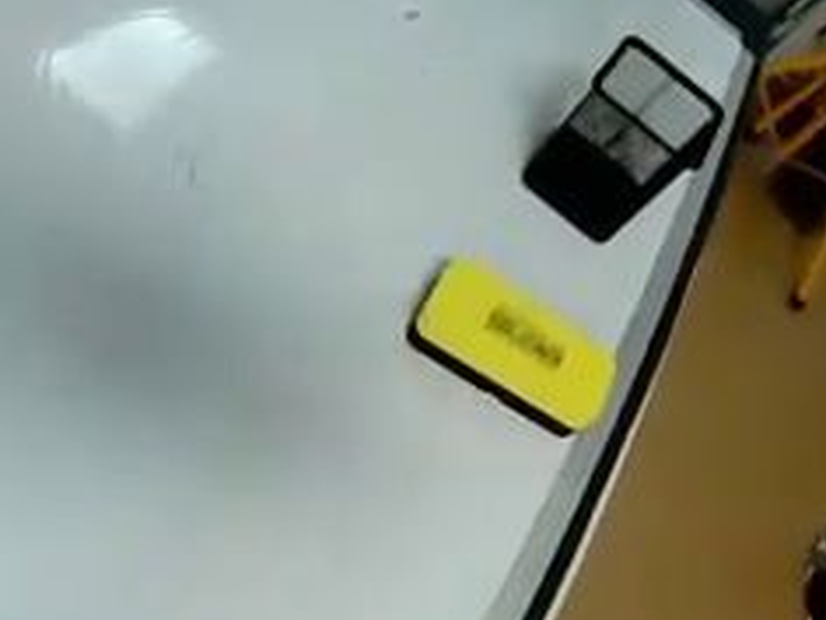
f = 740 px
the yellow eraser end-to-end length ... 113 mm.
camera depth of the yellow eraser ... 380 mm.
